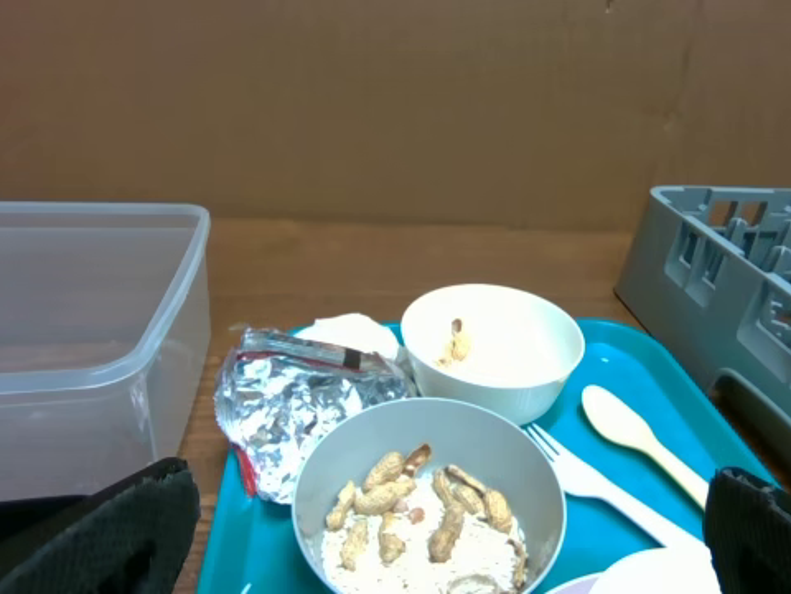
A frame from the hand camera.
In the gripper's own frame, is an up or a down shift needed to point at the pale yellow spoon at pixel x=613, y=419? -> down
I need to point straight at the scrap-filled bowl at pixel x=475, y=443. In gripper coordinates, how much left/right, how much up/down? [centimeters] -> right by 1.2, then down by 12.2
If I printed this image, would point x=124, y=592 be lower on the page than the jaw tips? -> Yes.
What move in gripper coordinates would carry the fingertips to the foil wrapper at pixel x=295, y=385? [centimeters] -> left by 8.5, then down by 9.8, then forward by 16.9
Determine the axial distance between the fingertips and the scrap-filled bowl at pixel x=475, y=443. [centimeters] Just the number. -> 15.2
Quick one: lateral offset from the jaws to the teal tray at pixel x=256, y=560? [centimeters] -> left by 9.2
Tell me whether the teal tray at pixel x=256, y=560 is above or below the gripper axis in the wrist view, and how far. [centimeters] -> down by 14.8
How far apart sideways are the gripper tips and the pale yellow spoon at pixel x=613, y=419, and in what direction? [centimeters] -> right by 10.3
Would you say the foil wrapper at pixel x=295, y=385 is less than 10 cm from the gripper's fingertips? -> No.
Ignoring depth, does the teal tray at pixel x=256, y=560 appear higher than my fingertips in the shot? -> No.
